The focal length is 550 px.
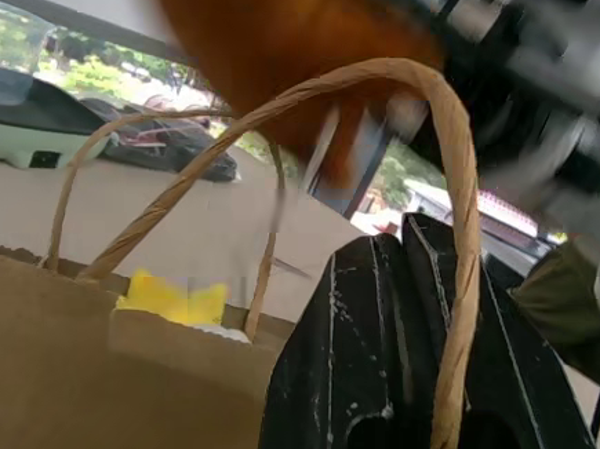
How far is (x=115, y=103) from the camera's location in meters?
0.690

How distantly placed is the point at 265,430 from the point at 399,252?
33 millimetres

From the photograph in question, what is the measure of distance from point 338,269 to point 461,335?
21mm

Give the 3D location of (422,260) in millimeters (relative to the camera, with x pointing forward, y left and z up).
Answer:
(74, -17, -5)

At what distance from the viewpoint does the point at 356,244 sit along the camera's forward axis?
83 mm

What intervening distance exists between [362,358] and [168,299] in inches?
14.72

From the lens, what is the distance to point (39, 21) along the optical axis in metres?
0.564

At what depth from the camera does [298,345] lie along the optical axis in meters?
0.067

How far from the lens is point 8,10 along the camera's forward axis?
54.4cm

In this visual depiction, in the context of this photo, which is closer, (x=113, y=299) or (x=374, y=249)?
(x=374, y=249)

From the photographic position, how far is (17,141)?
1.672 feet

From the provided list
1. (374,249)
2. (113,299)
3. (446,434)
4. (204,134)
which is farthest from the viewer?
(204,134)

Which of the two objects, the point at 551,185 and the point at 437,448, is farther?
the point at 551,185

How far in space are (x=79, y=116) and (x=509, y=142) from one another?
0.542 m

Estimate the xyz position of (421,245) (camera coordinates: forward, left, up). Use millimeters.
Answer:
(77, -17, -3)

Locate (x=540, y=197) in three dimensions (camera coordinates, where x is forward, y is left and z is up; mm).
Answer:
(219, -100, 11)

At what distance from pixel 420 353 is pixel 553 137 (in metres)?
0.143

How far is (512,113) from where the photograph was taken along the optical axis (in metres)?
0.168

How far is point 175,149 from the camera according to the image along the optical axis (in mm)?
672

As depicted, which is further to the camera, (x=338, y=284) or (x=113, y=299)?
(x=113, y=299)

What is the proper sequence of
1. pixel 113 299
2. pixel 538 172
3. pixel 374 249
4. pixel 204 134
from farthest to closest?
pixel 204 134
pixel 538 172
pixel 113 299
pixel 374 249

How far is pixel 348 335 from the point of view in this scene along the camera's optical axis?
0.064 meters
